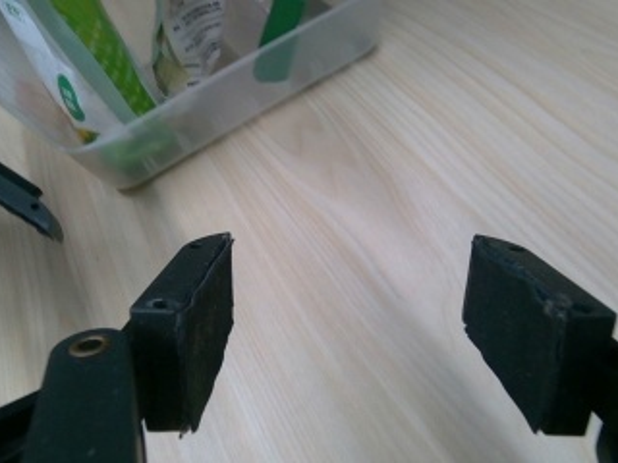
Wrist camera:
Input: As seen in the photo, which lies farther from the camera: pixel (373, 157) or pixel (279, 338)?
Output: Pixel (373, 157), it's more distant.
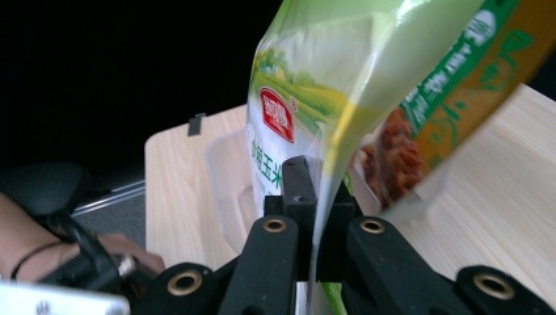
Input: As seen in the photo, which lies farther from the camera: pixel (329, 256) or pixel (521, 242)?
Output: Pixel (521, 242), it's more distant.
